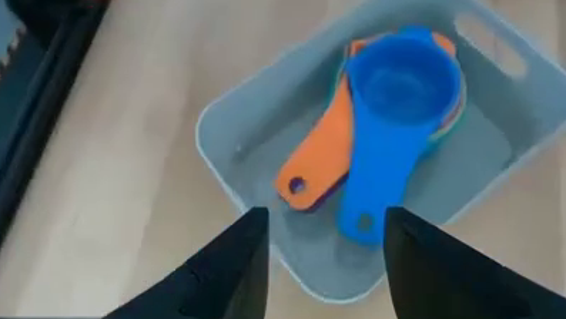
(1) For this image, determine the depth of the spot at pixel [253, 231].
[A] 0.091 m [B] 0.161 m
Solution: [A] 0.091 m
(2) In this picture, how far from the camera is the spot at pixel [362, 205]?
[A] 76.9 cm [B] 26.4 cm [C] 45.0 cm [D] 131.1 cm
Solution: [B] 26.4 cm
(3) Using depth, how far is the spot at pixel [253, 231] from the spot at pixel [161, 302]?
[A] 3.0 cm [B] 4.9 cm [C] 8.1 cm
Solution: [A] 3.0 cm
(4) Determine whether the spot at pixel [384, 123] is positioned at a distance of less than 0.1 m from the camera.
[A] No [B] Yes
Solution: [A] No
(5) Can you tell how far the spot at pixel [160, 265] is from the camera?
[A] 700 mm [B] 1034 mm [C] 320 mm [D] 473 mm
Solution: [C] 320 mm
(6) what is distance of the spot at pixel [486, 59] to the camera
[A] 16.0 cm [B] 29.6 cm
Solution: [B] 29.6 cm
